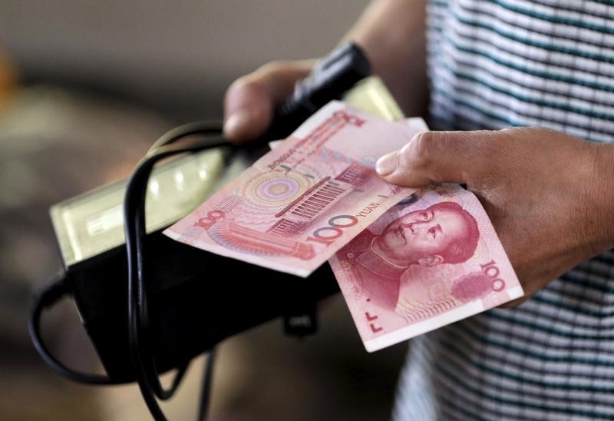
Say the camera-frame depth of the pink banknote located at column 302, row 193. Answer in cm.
The depth is 50.7 cm.
